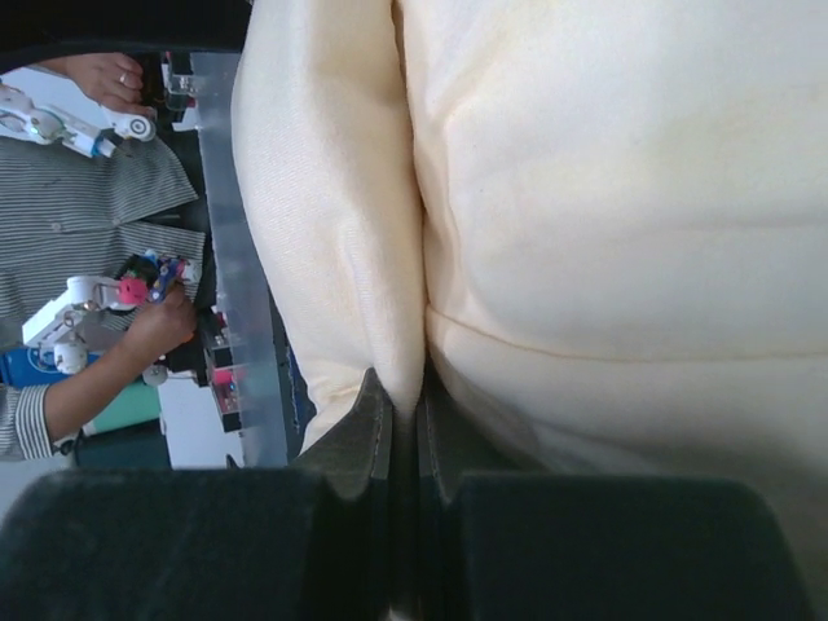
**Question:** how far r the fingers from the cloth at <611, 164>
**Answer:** approximately 88 mm

